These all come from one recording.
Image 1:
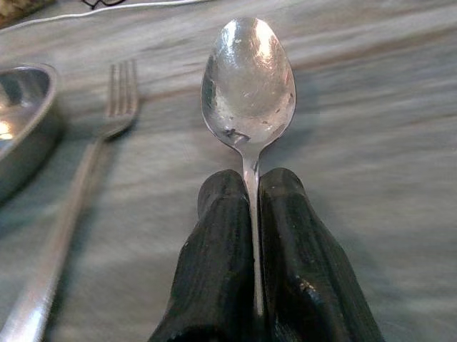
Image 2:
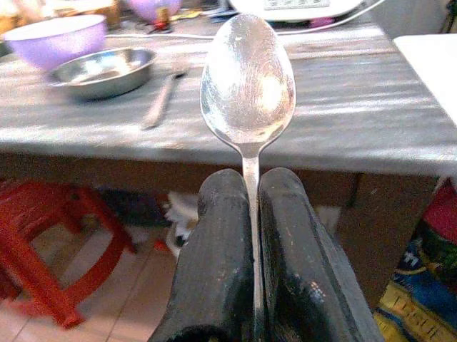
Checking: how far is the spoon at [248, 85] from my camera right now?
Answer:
About 0.116 meters.
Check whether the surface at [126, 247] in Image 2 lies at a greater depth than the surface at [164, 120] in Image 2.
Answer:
yes
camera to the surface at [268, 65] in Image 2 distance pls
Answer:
The camera is 0.118 meters from the surface at [268, 65] in Image 2.
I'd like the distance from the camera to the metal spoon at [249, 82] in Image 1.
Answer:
The depth is 0.124 meters.
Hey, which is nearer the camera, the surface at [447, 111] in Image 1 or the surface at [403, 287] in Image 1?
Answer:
The surface at [403, 287] in Image 1 is nearer.
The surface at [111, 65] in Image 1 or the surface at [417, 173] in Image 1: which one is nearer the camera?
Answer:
The surface at [417, 173] in Image 1 sits closer.
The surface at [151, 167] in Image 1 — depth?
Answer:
That's 0.128 meters.
